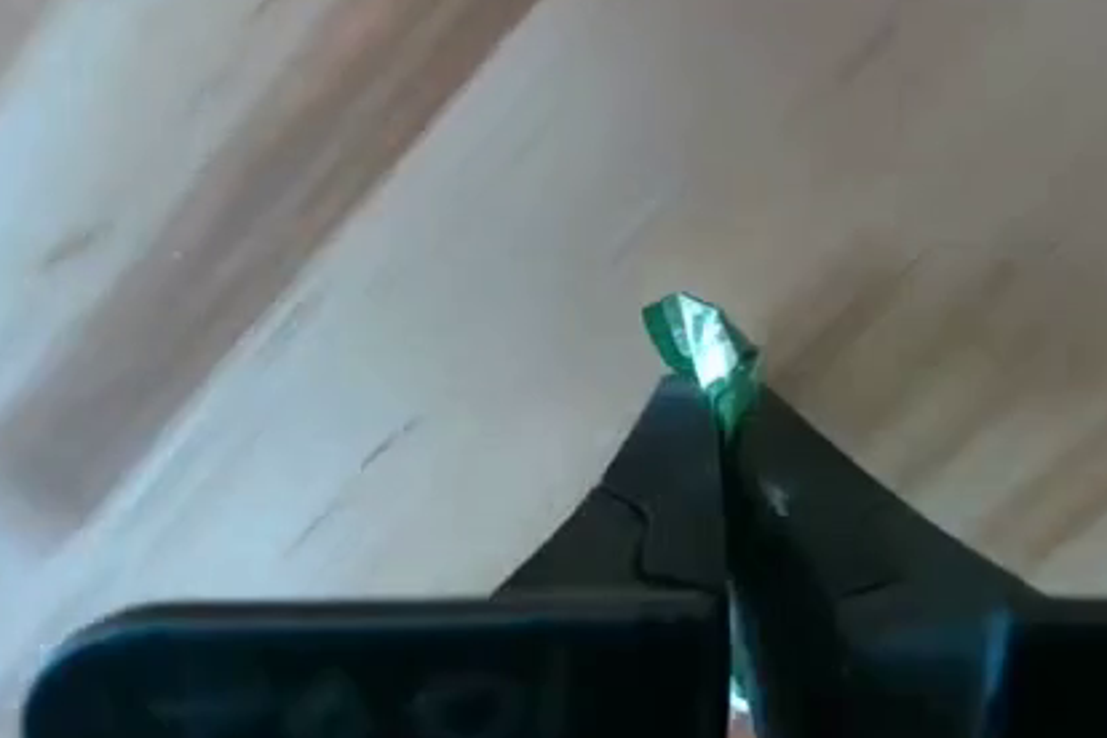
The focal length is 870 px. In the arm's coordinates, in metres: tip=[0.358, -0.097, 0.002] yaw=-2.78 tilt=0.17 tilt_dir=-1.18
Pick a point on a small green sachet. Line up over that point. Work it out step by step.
Small green sachet: pixel (699, 348)
Where the gripper would land: (722, 415)
Error right in the image: about -0.003 m
Error up in the image: about 0.011 m
Image right, in the arm's axes = (cos(yaw), sin(yaw)) = (cos(-2.78), sin(-2.78)) = (-0.935, -0.354)
Image up, in the arm's axes = (-sin(yaw), cos(yaw)) = (0.354, -0.935)
Move = error right * image right + error up * image up = -0.003 * (-0.935, -0.354) + 0.011 * (0.354, -0.935) = (0.007, -0.009) m
Goal = tip + move = (0.358, -0.097) + (0.007, -0.009) = (0.365, -0.106) m
Distance to move = sqrt(0.007^2 + (-0.009)^2) = 0.011 m
Lined up before the move (within 0.02 m)? 0.011 < 0.02, so yes
